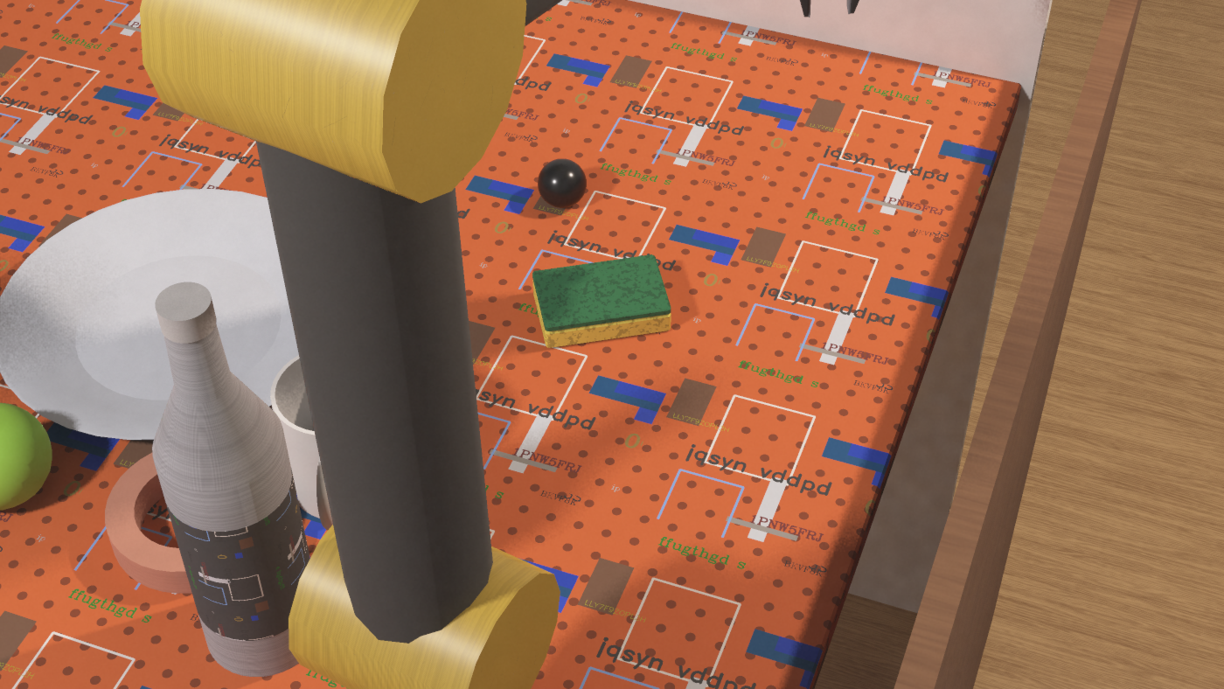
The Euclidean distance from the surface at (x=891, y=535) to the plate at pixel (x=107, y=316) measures 3.3 ft.
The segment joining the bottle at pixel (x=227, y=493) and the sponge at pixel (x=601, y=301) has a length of 1.3 ft.
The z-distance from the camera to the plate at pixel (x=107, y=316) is 4.6 ft.
